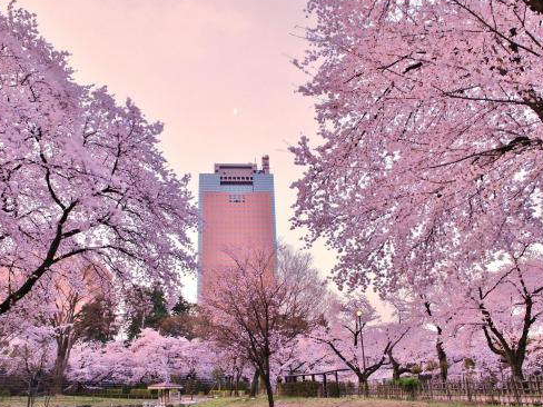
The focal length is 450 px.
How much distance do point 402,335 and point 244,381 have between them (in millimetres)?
26617

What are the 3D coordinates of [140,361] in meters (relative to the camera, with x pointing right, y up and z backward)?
(-14.00, -16.97, -46.93)

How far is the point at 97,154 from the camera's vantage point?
398 inches

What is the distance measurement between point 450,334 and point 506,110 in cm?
1734

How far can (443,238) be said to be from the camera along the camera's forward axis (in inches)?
383

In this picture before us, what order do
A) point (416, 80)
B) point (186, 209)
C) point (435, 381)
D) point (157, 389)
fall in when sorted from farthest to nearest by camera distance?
point (157, 389) → point (435, 381) → point (186, 209) → point (416, 80)

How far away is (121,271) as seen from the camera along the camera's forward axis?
11.8 metres

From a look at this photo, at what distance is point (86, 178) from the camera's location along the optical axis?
888cm

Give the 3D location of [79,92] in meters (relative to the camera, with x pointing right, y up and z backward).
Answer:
(-4.18, 2.41, -9.50)

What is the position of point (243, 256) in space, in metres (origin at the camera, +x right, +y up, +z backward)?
(-1.89, -3.49, -29.34)

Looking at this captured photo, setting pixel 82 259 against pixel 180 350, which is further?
pixel 180 350

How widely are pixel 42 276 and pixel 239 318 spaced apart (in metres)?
8.11

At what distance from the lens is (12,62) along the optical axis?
356 inches

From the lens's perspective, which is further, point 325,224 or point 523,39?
point 325,224

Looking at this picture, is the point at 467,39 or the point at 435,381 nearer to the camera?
the point at 467,39

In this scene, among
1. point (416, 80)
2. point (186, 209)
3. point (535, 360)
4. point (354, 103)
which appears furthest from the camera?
point (535, 360)

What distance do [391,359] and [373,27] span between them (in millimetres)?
28132

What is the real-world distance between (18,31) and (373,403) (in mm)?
17320

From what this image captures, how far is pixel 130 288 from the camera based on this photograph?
12.1m

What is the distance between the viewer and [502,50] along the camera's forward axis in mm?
5857

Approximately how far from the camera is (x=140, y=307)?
1226cm

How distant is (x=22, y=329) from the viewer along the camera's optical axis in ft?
47.6

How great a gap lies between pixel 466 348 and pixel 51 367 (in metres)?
37.0
